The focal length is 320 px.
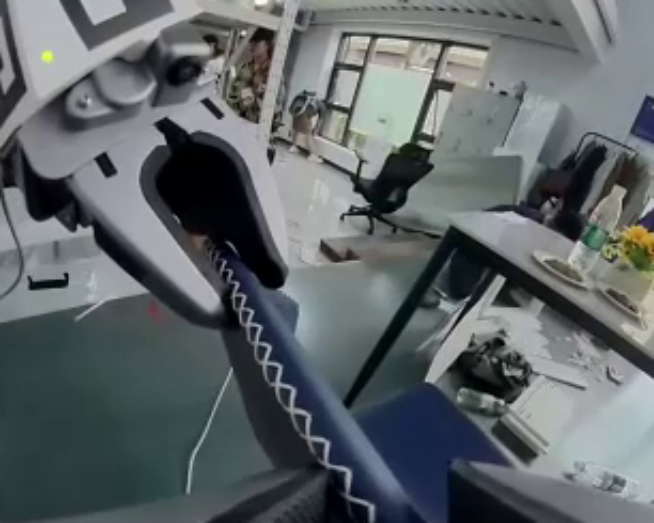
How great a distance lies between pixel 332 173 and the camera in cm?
550.5

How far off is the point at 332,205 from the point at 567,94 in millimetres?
3063

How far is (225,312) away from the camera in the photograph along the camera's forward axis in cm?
15.5

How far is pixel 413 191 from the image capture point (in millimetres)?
3894

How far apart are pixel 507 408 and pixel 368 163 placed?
9.700 ft

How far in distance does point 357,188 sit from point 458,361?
97.81 inches

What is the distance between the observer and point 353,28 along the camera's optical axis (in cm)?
550.0

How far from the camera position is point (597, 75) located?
257.3cm

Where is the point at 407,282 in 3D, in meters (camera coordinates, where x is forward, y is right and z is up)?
(2.047, 0.518, -0.134)

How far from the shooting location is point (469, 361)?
4.243 feet

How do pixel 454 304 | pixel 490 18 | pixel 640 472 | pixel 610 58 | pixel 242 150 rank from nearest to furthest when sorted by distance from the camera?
1. pixel 242 150
2. pixel 640 472
3. pixel 454 304
4. pixel 610 58
5. pixel 490 18

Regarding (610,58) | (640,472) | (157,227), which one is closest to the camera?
(157,227)

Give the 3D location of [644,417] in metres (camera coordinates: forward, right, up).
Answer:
(1.201, 1.850, -0.882)

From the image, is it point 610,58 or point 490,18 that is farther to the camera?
point 490,18

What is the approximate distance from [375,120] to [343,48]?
76.11 inches

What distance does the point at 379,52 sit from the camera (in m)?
5.188

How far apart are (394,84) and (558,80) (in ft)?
8.818

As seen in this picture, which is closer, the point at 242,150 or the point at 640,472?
the point at 242,150

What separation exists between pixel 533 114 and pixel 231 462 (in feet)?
12.711

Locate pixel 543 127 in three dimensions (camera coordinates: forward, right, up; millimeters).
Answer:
(2825, 2185, 1485)

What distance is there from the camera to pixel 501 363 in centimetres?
124.0

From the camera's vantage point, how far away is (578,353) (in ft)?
5.471

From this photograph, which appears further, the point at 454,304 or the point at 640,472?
the point at 454,304
